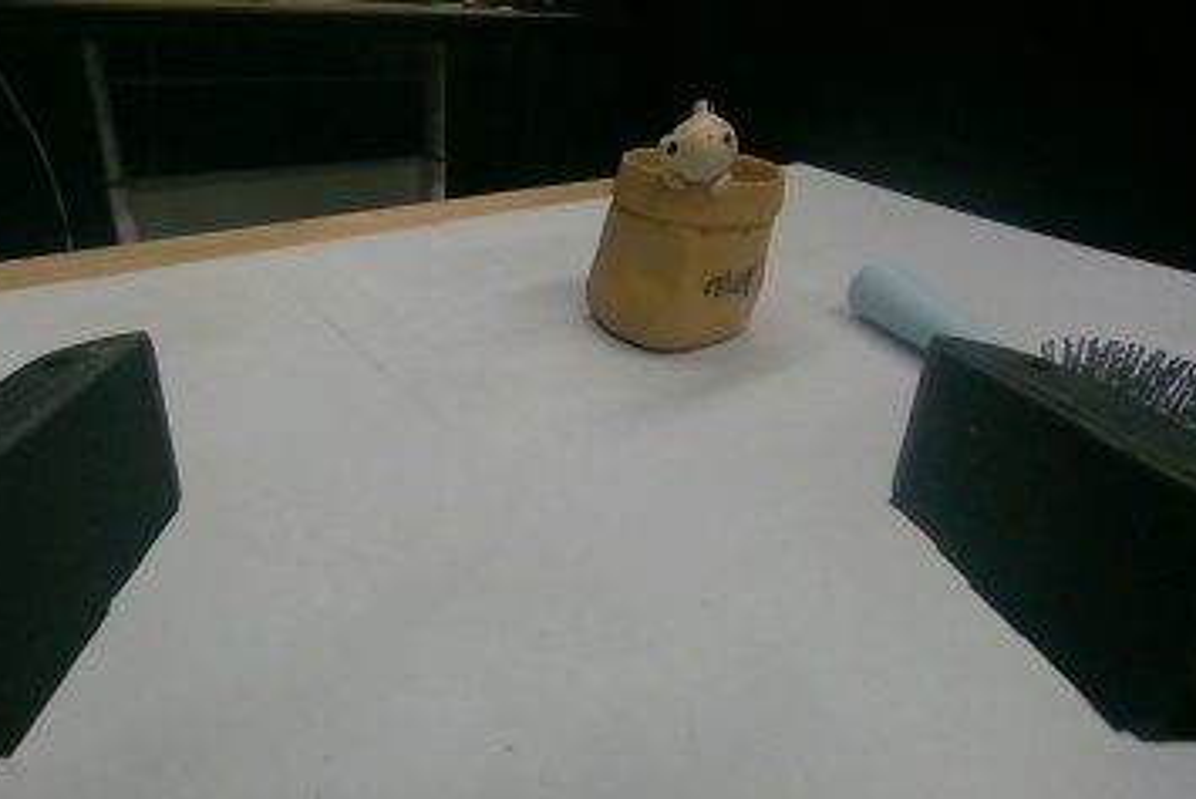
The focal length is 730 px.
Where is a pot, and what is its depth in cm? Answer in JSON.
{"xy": [685, 254], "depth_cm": 31.4}
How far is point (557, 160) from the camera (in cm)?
217.2
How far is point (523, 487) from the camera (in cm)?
24.7
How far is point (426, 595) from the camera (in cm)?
20.3
